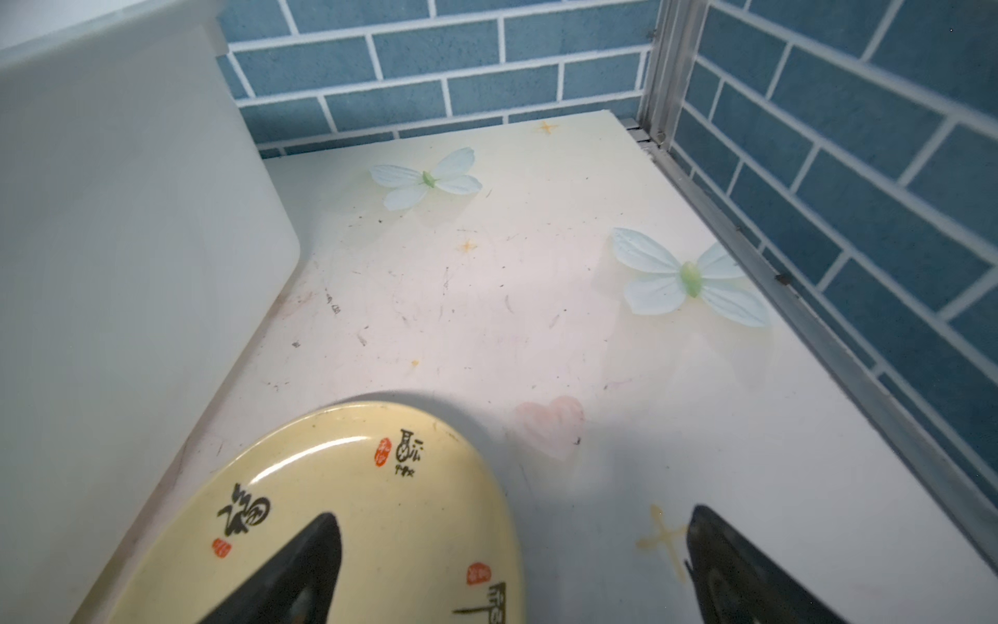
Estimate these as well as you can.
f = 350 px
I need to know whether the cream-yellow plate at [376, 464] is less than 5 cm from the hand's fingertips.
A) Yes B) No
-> B
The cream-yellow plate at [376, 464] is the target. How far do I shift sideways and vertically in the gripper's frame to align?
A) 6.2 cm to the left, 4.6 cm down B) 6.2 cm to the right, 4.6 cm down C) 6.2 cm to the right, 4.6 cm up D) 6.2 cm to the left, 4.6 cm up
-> A
